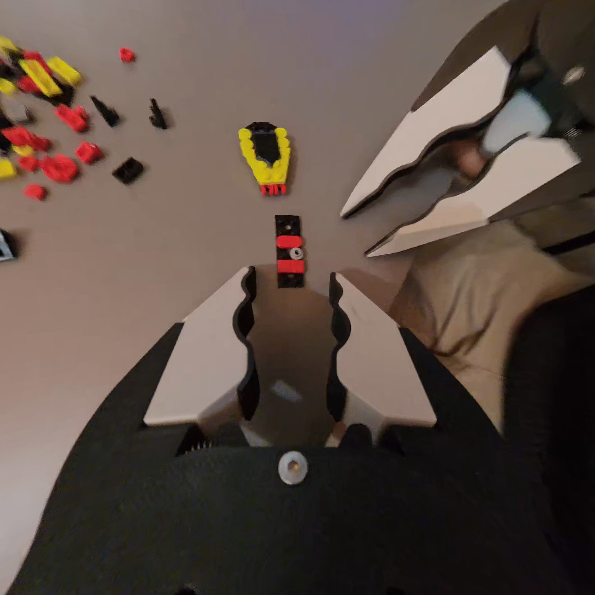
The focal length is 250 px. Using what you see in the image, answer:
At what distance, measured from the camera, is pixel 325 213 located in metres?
0.172

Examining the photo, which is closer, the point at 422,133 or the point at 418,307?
the point at 422,133

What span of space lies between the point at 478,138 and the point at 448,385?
18.0 cm

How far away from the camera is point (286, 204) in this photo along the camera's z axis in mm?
168

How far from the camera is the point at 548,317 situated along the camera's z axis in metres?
0.203

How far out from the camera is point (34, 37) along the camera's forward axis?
0.161 m

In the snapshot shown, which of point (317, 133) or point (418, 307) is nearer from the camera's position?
point (317, 133)

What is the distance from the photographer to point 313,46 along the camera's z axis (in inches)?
7.99

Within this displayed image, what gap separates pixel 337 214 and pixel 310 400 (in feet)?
0.400

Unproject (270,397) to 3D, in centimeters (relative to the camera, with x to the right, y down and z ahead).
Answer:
(-1.5, 5.6, 14.0)

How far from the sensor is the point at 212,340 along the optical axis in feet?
0.282

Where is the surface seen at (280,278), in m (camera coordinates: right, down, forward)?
(-0.010, -0.012, 0.154)

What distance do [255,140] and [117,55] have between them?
114 mm

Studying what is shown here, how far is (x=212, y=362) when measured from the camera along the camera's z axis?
7.8 cm

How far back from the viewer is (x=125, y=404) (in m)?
0.066

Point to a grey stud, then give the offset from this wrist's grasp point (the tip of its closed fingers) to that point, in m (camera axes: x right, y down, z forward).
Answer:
(297, 253), offset (0.000, -0.013, 0.004)

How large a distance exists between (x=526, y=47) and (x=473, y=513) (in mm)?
184
